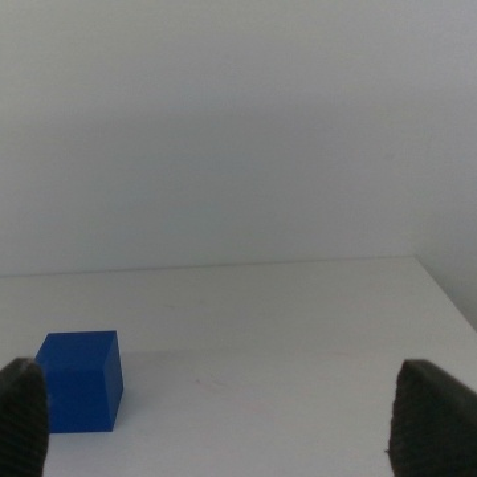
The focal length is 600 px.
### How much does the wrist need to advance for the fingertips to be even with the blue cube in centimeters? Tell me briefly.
23.7 centimetres along the approach axis.

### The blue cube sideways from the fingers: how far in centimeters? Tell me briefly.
From here, 7.6 centimetres to the left.

